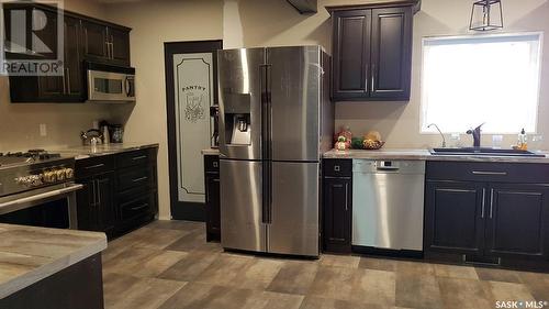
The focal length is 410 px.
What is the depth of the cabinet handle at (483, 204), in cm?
352.1
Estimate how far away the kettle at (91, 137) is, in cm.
476.2
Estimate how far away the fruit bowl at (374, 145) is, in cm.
410.2
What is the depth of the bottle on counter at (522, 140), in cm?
387.4
